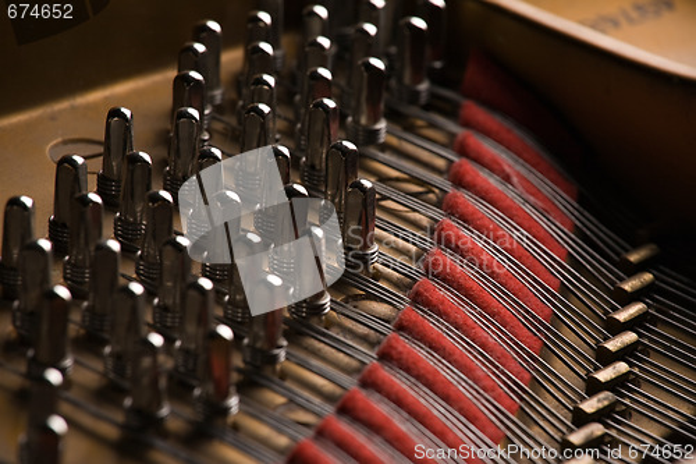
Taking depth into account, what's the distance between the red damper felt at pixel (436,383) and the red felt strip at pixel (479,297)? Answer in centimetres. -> 4.2
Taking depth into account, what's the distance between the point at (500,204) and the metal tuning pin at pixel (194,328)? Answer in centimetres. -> 12.8
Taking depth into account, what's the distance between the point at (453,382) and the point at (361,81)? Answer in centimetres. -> 12.5
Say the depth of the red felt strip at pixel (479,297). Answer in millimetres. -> 502
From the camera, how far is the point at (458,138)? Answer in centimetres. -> 56.3
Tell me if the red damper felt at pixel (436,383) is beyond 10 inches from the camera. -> yes
